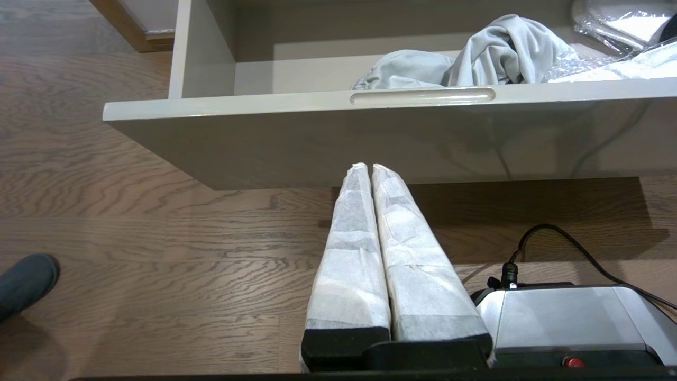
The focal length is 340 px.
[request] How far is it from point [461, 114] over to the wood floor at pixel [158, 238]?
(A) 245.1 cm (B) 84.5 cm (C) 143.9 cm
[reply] B
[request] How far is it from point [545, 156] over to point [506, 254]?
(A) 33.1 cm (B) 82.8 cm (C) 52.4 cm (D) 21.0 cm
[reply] C
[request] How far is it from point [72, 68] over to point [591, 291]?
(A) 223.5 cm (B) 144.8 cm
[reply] B
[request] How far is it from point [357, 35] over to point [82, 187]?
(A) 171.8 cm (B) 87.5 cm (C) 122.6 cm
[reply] B
